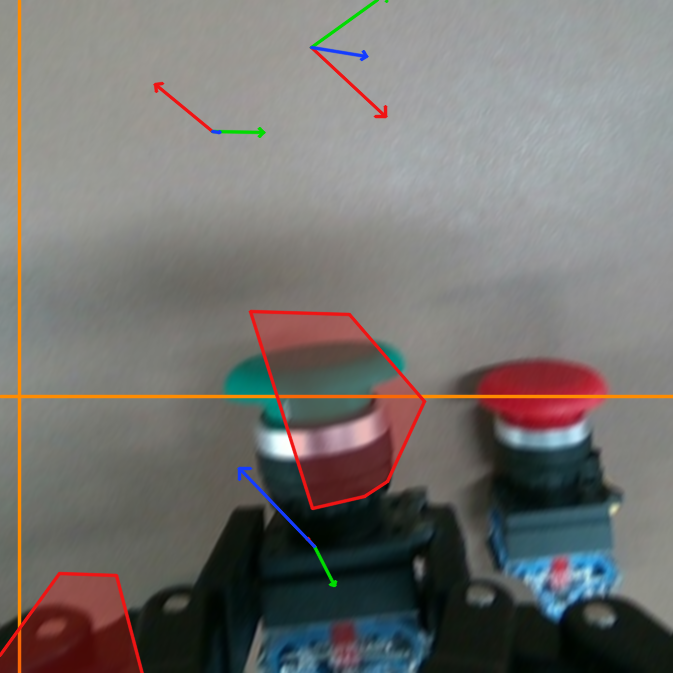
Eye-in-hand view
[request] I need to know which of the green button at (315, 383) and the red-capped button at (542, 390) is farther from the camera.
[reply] the red-capped button
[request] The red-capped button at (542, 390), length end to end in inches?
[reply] approximately 1.5 inches
